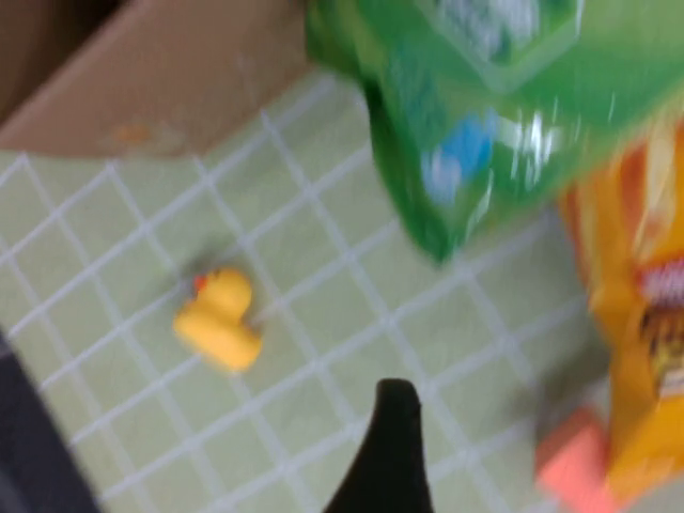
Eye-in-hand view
Measured from the camera, the spot at (62, 230) is 40.3 centimeters away.
Looking at the spot at (564, 487) and the spot at (296, 476), the one further back is the spot at (296, 476).
As the crow flies, the spot at (611, 453) to the spot at (296, 476) is 17.3 centimeters.
The z-distance from the camera to the spot at (611, 453) is 28.0 centimeters.
By my estimate, the spot at (262, 61) is 28.5 centimeters from the camera.
